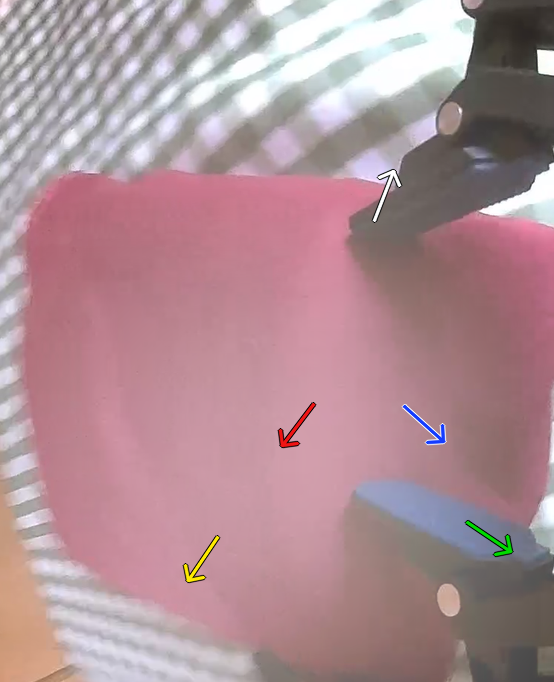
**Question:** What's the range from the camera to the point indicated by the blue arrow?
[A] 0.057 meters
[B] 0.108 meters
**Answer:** [B] 0.108 meters

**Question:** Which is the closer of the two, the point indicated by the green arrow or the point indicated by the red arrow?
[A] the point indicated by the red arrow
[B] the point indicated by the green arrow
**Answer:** [B] the point indicated by the green arrow

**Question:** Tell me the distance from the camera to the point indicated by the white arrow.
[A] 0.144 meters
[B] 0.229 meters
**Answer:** [A] 0.144 meters

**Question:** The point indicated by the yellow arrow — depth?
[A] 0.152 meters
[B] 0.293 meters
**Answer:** [A] 0.152 meters

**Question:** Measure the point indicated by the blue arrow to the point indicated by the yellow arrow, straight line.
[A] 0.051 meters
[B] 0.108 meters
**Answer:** [B] 0.108 meters

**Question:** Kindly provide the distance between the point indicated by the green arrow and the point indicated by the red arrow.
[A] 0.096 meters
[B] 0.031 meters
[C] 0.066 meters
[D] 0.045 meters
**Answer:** [C] 0.066 meters

